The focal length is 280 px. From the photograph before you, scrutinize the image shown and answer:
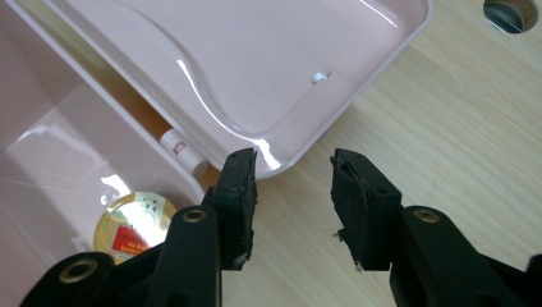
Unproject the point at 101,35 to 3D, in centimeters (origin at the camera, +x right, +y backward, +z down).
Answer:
(-9.1, -14.8, -6.3)

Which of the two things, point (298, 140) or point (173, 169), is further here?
point (173, 169)

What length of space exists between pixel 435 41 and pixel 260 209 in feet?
0.741

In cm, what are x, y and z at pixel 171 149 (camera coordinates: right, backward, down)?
(-3.9, -11.1, -0.2)

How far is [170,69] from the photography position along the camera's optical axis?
149 mm

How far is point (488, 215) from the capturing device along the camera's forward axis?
0.739 feet

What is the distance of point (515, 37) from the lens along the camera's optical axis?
0.258 meters

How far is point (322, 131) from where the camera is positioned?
12.5 cm

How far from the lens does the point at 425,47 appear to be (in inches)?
10.23

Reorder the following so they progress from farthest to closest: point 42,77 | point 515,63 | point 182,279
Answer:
point 515,63
point 42,77
point 182,279

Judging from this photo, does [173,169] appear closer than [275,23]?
No

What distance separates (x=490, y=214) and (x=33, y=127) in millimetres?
403

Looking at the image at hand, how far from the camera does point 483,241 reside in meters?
0.221

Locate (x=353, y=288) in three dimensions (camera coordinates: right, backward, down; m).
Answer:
(0.065, -0.218, 0.107)

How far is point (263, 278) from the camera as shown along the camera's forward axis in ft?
0.728

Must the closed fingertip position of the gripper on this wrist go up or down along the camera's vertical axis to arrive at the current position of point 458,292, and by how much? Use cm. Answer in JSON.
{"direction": "down", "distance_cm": 1.7}

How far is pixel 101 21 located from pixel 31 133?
0.166m

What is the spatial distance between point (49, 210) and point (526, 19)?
474 mm

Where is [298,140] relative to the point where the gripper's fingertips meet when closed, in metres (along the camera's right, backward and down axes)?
(0.005, -0.026, -0.013)

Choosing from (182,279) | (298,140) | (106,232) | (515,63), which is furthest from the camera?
(515,63)

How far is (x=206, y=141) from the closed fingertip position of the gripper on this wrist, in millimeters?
47

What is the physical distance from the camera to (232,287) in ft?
0.725

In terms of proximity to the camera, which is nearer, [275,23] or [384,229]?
[384,229]

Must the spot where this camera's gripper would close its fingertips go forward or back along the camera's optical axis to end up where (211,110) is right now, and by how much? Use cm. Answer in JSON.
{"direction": "forward", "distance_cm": 3.1}

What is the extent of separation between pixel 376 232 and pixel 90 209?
0.811 ft

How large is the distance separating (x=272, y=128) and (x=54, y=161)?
22.0 centimetres

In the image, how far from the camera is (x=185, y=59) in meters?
0.154
